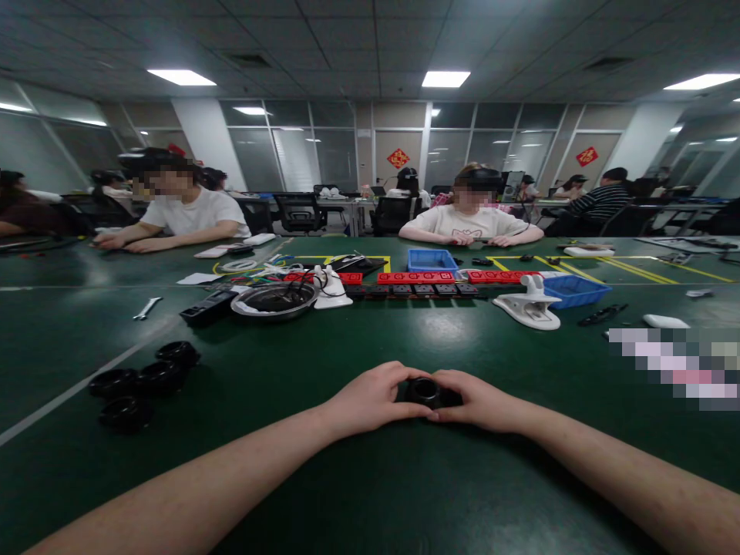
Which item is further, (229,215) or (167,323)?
(229,215)

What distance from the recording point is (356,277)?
0.617 meters

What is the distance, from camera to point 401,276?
23.82 inches

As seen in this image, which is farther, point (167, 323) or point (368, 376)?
point (167, 323)

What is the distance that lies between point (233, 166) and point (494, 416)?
6345mm

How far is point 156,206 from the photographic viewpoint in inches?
49.23

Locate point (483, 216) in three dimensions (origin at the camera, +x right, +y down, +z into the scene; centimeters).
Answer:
(58.9, -41.6, 120.2)

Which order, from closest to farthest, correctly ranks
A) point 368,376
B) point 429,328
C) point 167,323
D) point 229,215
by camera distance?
point 368,376 < point 429,328 < point 167,323 < point 229,215

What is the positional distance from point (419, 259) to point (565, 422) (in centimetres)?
63.1

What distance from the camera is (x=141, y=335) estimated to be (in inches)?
18.60

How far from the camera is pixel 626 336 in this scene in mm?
376

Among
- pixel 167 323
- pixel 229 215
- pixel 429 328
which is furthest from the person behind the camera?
pixel 229 215

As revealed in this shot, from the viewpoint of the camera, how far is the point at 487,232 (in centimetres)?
118.5

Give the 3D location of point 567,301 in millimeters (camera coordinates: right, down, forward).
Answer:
(437, 70, 496)

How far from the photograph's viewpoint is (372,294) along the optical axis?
0.560m

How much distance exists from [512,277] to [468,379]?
429mm

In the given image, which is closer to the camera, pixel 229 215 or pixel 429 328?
pixel 429 328

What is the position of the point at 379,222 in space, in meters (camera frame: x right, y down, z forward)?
(0.106, -0.736, 2.425)

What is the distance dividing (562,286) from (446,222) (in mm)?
748

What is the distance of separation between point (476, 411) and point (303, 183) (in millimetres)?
7511

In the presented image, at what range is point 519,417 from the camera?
226 mm

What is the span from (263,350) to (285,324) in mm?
79

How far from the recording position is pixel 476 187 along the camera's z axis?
107.6 centimetres
